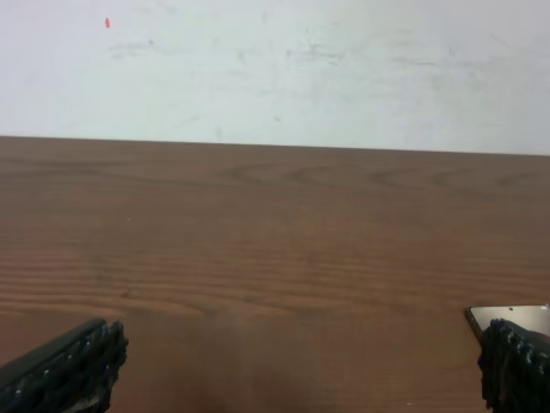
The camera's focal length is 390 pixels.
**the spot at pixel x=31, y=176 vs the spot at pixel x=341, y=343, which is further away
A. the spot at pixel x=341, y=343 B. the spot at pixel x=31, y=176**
B. the spot at pixel x=31, y=176

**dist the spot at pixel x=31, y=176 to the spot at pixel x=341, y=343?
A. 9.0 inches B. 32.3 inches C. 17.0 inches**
C. 17.0 inches

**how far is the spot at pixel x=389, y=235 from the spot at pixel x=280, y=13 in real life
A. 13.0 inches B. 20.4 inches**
A. 13.0 inches

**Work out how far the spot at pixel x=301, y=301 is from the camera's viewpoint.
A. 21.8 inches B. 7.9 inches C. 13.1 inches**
C. 13.1 inches

